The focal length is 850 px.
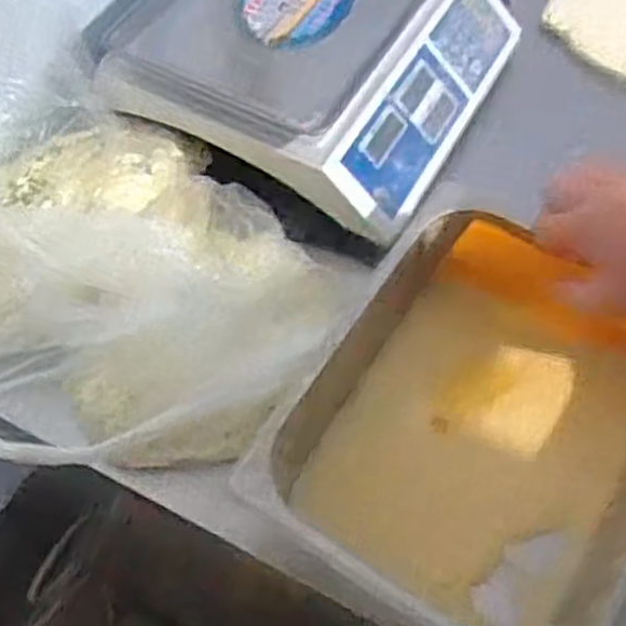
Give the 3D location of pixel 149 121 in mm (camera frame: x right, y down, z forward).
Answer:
(-157, -184, 813)

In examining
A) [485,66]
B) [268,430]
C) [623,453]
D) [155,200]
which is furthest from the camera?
[485,66]

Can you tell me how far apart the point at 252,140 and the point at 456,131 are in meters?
0.214

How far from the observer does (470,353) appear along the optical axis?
2.331 feet

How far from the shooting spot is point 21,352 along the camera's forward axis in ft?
1.904

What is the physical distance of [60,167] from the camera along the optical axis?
31.10 inches

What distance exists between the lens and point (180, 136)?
2.667 feet

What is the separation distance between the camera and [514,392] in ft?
2.335

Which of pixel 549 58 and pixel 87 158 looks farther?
pixel 549 58

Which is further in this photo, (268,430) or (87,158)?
(87,158)

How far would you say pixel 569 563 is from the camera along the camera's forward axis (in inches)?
25.50

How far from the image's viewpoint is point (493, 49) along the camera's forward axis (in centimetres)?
89.5

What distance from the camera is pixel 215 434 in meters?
0.674

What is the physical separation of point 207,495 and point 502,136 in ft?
1.956

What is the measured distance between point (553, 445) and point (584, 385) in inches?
2.21

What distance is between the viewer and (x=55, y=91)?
742 mm

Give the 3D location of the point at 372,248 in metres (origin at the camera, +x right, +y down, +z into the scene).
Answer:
(0.056, -0.061, 0.798)

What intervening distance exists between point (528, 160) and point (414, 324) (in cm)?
43.6

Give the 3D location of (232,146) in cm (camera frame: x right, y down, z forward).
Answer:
(-7.5, -15.5, 78.7)

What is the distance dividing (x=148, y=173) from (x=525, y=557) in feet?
1.533

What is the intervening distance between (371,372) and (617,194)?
24.2 centimetres

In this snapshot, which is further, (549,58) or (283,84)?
(549,58)

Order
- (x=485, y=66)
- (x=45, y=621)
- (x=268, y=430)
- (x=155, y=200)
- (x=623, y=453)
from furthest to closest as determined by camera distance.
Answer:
(x=45, y=621)
(x=485, y=66)
(x=155, y=200)
(x=623, y=453)
(x=268, y=430)
